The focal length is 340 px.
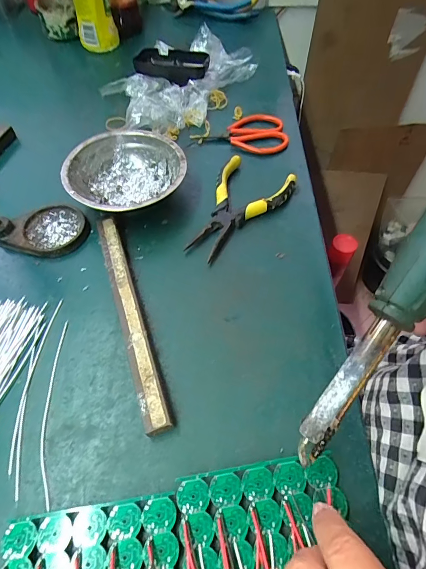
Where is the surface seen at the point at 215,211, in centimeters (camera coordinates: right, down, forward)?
(0.3, -7.8, 37.0)

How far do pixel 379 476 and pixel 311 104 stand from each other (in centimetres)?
76.3

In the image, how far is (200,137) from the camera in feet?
1.470

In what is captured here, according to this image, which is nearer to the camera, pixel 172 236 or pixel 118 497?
pixel 118 497

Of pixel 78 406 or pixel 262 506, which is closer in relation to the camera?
pixel 262 506

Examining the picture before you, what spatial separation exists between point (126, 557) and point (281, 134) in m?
0.447

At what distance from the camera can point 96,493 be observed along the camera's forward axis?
0.775 ft

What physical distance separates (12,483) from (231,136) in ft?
1.375

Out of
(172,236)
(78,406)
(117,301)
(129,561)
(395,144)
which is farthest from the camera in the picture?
(395,144)

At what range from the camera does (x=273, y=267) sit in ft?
1.142

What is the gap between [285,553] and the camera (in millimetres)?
212

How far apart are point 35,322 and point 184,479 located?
0.185m

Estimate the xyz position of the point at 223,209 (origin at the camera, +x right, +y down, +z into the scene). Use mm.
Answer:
(11, -80, 368)

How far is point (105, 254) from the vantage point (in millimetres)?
334

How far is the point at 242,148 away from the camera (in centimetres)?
43.2

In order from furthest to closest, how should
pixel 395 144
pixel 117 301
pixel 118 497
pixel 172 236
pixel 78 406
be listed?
pixel 395 144 → pixel 172 236 → pixel 117 301 → pixel 78 406 → pixel 118 497

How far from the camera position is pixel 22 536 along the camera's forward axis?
0.216 meters

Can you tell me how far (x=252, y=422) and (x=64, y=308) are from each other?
194mm

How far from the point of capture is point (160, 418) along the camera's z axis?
0.819 ft

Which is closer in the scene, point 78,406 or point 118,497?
point 118,497

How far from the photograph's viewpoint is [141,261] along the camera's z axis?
34.7cm

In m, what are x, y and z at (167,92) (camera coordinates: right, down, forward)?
(-0.058, -0.247, 0.442)

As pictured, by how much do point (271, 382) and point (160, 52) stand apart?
496 mm
